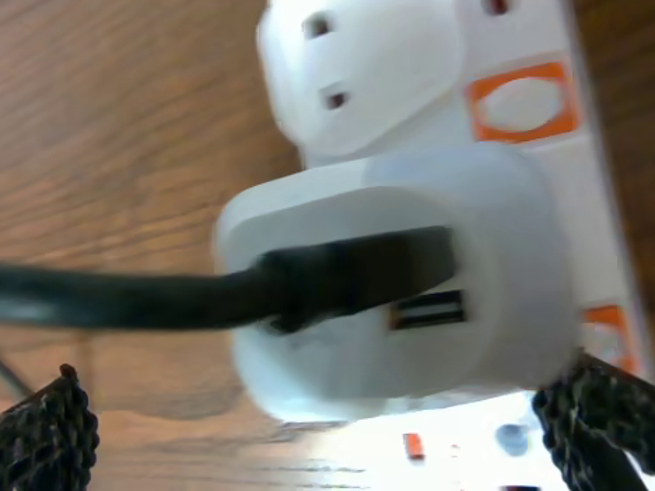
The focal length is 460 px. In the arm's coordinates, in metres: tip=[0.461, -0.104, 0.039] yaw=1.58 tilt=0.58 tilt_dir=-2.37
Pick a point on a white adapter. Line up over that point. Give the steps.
White adapter: pixel (346, 363)
Where the gripper would land: (298, 403)
Error right in the image ≈ 0.013 m
Error up in the image ≈ 0.012 m
Image right, in the arm's axes = (cos(yaw), sin(yaw)) = (cos(1.58), sin(1.58)) = (-0.009, 1.000)
Image up, in the arm's axes = (-sin(yaw), cos(yaw)) = (-1.000, -0.009)
Move = error right × image right + error up × image up = 0.013 × (-0.009, 1.000) + 0.012 × (-1.000, -0.009) = (-0.012, 0.013) m
Target = tip + move = (0.461, -0.104) + (-0.012, 0.013) = (0.449, -0.091) m
Length of the move = √((-0.012)² + 0.013²) = 0.018 m
Lined up before the move (within 0.02 m)? 0.018 < 0.02, so yes
